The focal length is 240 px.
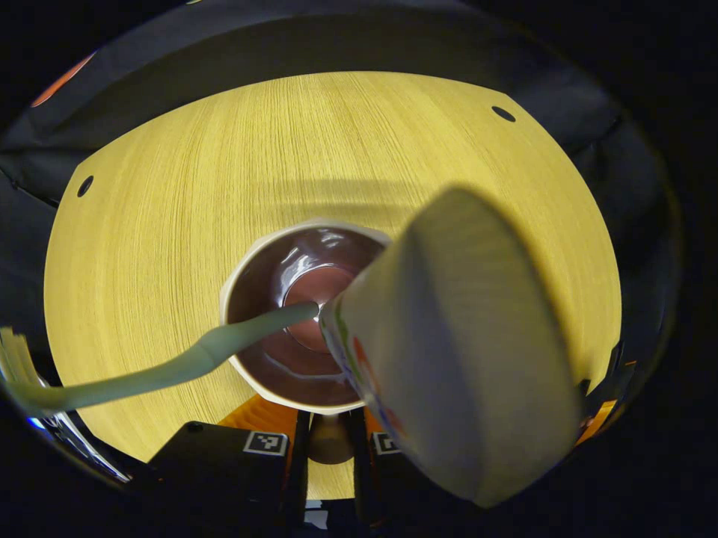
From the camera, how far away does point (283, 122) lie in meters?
0.249

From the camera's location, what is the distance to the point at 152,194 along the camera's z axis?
20.9 centimetres

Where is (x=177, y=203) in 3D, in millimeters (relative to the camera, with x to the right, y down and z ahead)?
(-214, -93, 217)

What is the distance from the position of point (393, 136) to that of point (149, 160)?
1.151 ft

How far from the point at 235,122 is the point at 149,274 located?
0.252 meters

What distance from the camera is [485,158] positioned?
0.304 metres

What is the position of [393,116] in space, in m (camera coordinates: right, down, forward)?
(0.057, -0.249, 0.279)

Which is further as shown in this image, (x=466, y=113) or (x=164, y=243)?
(x=466, y=113)

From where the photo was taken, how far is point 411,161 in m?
0.277

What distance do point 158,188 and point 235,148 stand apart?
118mm

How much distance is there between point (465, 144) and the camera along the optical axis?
0.980 feet

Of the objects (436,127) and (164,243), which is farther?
(436,127)

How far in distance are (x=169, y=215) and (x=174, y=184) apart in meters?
0.049

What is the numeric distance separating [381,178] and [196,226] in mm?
224

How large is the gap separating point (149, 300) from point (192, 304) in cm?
6.7

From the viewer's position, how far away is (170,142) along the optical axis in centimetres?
21.3

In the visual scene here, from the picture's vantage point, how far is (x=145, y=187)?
0.677 ft

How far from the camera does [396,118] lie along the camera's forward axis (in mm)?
281

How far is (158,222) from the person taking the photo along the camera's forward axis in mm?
210

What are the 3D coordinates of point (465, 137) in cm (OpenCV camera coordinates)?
(17.6, -23.5, 30.0)
